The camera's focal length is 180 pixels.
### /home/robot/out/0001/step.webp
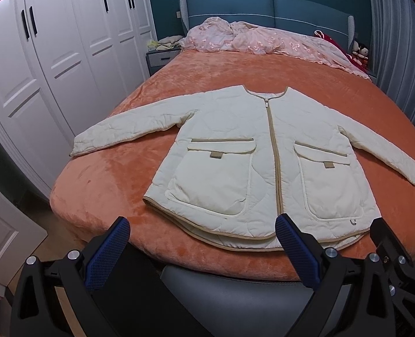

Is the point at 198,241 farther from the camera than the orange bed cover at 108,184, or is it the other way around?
The orange bed cover at 108,184.
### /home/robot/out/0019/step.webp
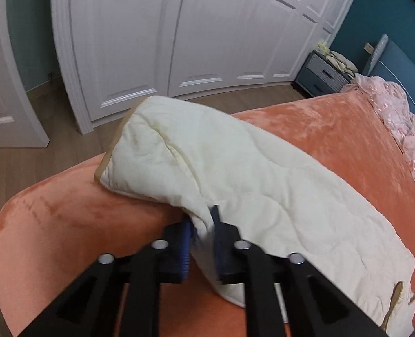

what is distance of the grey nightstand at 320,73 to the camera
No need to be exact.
About 45 inches.
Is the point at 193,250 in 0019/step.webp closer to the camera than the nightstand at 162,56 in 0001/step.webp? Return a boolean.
True
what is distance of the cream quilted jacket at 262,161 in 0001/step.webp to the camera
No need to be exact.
About 15 inches.
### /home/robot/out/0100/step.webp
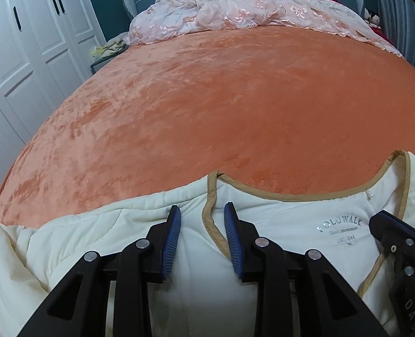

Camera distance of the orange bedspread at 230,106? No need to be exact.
About 8 inches.
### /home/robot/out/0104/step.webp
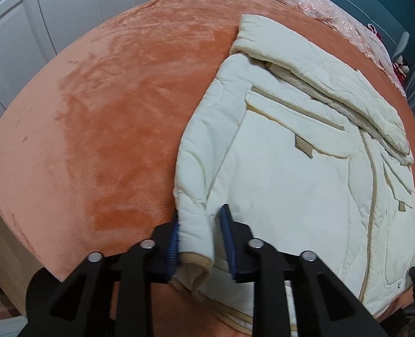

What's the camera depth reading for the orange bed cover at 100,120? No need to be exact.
About 6 inches.
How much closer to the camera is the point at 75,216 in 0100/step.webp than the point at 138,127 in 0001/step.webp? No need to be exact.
15 inches.
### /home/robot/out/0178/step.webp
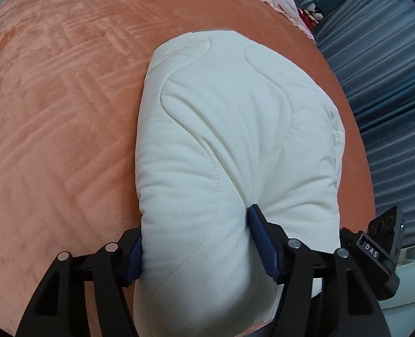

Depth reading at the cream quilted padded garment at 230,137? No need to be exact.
About 5 inches.
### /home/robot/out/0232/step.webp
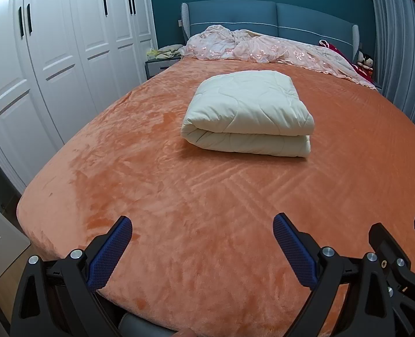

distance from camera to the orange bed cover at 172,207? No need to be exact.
About 10 inches.
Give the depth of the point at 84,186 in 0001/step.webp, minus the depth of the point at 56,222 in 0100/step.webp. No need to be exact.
10 inches.
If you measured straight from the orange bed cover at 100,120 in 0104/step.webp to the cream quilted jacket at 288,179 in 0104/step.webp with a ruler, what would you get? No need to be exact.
About 8 inches.
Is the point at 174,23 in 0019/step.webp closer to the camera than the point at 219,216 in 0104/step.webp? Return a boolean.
False
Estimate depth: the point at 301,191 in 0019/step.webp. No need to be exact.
About 6 inches.
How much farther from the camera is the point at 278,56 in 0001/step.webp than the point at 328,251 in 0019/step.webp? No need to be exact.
39 inches.
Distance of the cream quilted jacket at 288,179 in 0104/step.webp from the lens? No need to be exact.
About 6 inches.
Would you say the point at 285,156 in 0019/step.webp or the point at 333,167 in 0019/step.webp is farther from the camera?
The point at 333,167 in 0019/step.webp.
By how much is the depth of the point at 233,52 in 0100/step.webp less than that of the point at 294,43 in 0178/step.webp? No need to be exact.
10 inches.
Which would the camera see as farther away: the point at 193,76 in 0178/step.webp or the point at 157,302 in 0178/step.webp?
The point at 193,76 in 0178/step.webp.
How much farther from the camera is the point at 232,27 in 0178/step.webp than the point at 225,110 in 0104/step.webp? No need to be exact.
7 inches.
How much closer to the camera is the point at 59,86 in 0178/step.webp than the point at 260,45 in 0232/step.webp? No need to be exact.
39 inches.
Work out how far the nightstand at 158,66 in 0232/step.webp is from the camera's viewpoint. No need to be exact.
About 65 inches.
